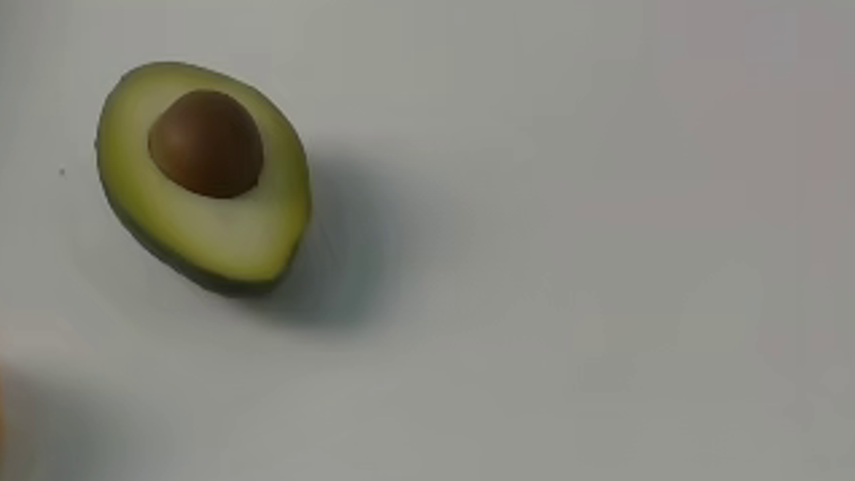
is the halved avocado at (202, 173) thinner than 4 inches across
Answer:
yes
